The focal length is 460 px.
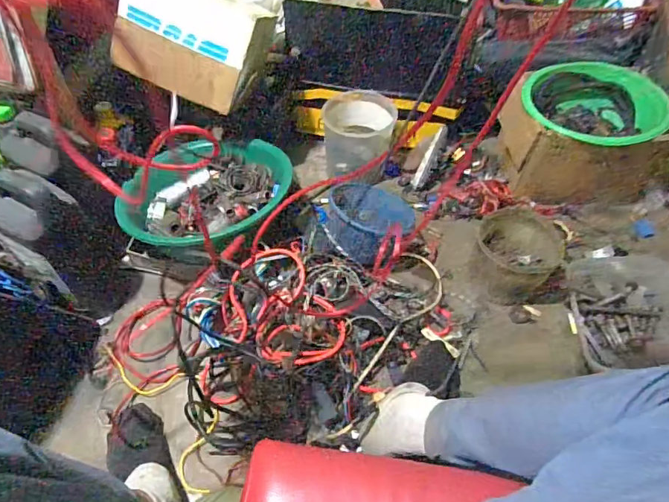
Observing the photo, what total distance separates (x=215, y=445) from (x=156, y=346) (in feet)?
0.743

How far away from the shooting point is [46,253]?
2.531ft

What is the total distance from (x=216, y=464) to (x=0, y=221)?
53.6 cm

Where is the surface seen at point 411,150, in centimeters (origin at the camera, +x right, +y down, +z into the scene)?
(17.9, -23.7, 113.0)

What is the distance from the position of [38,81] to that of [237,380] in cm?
63.1

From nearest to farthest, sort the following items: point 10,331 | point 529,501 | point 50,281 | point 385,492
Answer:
point 529,501, point 385,492, point 10,331, point 50,281

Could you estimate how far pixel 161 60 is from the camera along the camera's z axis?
889 mm

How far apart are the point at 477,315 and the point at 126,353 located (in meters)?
0.673

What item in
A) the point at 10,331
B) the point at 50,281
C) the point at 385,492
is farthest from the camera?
the point at 50,281

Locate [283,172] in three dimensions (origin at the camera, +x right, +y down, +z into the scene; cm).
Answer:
(-10.7, -15.8, 94.0)

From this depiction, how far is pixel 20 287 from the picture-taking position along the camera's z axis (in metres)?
0.722

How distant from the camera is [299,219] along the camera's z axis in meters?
0.971

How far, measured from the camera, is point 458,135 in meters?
1.103

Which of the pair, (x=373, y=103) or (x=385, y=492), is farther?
(x=373, y=103)

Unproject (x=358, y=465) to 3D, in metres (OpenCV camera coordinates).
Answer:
(0.028, 0.258, 0.553)

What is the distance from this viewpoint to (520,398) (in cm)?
58.8

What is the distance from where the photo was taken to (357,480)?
53.6 cm

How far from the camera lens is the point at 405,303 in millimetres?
907

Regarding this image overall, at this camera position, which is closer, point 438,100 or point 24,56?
point 24,56

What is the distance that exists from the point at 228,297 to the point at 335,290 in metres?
0.201

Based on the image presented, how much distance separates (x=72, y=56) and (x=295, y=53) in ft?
1.555

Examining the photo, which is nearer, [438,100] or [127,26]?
[127,26]

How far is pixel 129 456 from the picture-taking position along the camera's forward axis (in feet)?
2.313
